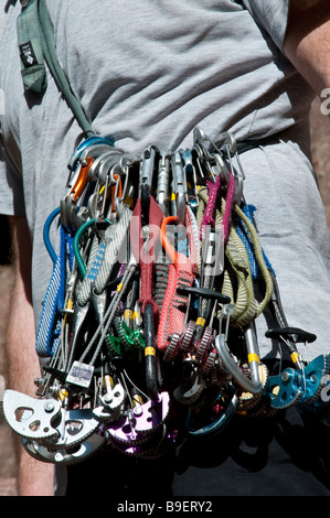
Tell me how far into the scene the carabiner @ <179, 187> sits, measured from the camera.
1.37 metres
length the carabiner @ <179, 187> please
0.09 metres
